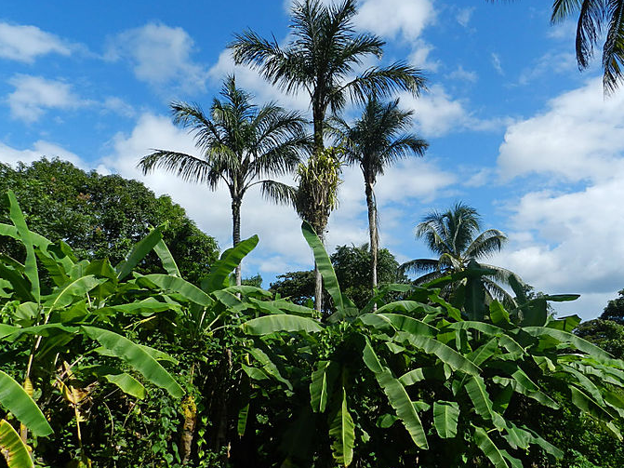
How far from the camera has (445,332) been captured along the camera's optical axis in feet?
18.7

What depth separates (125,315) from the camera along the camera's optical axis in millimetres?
5091

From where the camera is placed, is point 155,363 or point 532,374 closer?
point 155,363

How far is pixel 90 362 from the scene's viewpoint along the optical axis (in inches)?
180

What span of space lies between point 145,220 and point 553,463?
1754 cm

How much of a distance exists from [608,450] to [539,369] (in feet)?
4.86

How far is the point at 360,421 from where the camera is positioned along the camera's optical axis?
17.5 feet

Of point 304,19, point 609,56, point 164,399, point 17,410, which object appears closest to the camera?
point 17,410

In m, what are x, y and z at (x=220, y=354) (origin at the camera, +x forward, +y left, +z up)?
(5.27, 0.95, -1.26)

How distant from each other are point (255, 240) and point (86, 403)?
2.13 meters

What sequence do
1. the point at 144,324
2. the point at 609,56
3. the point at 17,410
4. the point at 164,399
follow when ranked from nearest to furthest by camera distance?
1. the point at 17,410
2. the point at 164,399
3. the point at 144,324
4. the point at 609,56

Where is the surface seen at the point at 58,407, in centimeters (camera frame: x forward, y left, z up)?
(439, 217, -149)

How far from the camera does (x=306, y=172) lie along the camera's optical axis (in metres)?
14.2

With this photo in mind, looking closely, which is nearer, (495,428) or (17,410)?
(17,410)

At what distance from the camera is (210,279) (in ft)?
17.0

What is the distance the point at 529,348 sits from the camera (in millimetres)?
6078

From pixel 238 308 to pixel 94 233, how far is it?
14.3 metres

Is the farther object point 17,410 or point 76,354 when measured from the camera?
point 76,354

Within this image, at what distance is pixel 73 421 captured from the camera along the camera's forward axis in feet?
14.3

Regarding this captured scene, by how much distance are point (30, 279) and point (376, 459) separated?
3.86 m

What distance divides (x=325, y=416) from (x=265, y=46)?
1186 centimetres

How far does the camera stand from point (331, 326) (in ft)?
18.2

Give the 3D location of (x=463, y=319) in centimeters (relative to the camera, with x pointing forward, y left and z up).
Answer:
(660, -207, -117)
